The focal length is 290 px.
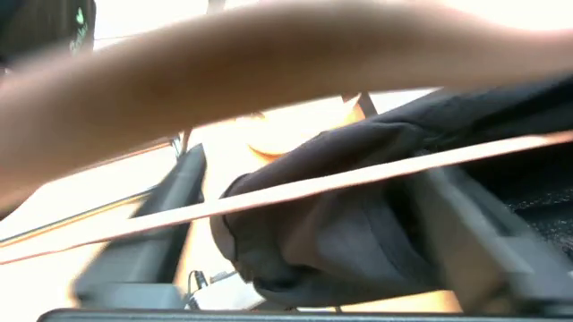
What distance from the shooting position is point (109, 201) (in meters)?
1.006

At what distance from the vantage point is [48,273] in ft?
2.906

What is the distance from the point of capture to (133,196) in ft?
3.420

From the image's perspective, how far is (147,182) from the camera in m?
1.075

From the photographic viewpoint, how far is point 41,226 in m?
0.914

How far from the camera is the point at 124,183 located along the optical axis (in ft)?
3.436

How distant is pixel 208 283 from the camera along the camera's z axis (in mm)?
838
